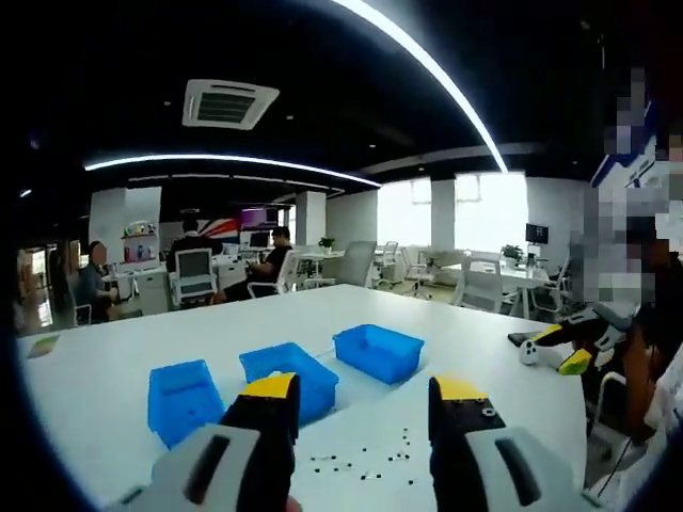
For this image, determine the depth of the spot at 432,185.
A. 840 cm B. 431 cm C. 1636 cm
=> B
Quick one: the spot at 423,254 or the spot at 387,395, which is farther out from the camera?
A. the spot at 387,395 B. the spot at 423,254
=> B
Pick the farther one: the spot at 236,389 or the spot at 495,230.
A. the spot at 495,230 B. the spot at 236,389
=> A
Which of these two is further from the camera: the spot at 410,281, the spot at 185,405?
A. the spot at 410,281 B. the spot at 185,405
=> A
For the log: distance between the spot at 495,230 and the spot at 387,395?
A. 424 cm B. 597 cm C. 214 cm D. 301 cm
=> A
